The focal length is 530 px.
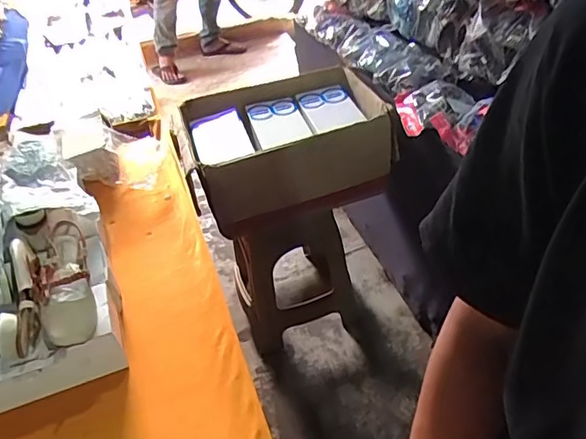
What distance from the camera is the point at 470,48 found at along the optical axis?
1.333 m

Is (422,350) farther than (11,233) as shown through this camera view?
Yes

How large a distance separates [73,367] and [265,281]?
0.770 meters

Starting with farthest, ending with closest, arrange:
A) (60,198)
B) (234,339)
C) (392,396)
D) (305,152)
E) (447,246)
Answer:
1. (392,396)
2. (305,152)
3. (60,198)
4. (234,339)
5. (447,246)

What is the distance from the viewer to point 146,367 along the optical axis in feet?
2.944

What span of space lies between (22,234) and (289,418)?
0.891m

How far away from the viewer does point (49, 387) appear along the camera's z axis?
32.98 inches

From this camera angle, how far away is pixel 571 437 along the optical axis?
0.307 metres

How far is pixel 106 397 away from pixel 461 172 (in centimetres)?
72.3

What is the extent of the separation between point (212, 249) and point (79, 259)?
45.28 inches

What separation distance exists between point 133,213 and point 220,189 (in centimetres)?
22.8

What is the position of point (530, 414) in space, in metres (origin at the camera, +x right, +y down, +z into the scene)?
(0.155, 0.127, 0.344)

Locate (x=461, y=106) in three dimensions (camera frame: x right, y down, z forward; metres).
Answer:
(0.417, -0.279, 1.308)

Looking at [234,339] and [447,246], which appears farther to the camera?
[234,339]

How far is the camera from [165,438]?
80.0 centimetres

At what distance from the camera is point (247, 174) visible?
1.336 m

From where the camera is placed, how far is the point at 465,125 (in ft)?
4.097

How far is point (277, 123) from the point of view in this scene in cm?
151.7

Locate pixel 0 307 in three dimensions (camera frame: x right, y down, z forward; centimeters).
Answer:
(-47.1, 14.2, 85.3)

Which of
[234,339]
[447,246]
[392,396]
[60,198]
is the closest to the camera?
[447,246]

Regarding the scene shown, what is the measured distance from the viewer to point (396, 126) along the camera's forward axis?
1.401 meters

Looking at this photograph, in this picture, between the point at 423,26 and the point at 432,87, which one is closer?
the point at 432,87

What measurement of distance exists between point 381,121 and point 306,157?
0.729 ft
